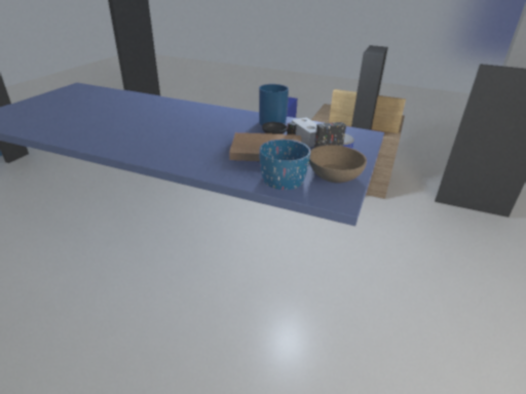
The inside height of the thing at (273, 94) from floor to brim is 5.0in.
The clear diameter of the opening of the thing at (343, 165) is 6.0in.
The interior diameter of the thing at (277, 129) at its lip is 3.3in.
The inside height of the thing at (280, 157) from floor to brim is 3.3in.
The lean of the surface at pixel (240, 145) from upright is 90°.
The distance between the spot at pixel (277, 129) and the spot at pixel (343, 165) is 12.9in.
